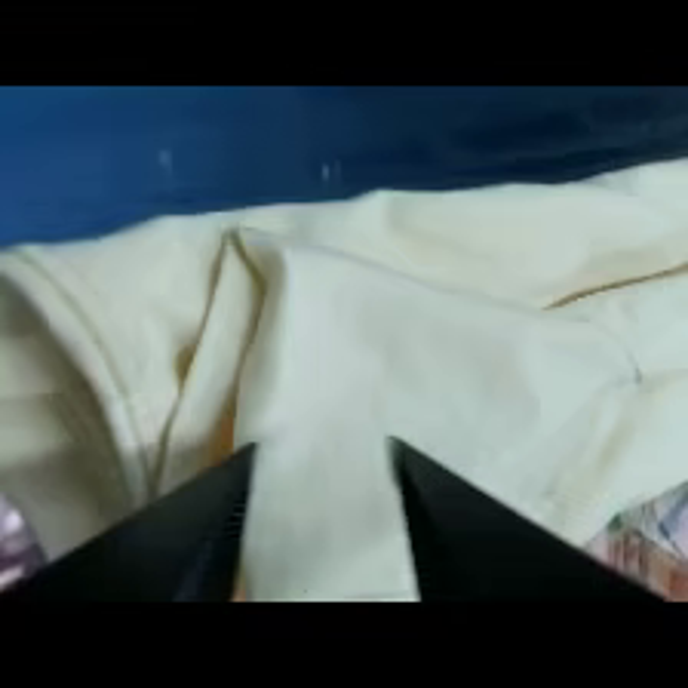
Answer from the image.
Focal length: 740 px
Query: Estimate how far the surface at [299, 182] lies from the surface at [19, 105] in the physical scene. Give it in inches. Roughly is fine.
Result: About 3 inches
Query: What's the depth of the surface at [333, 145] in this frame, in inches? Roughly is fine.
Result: About 8 inches
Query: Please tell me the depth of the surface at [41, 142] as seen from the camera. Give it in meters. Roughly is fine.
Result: About 0.17 meters
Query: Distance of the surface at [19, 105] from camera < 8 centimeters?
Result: No
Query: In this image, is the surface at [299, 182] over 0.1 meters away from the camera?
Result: Yes
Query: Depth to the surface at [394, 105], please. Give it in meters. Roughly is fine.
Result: About 0.22 meters
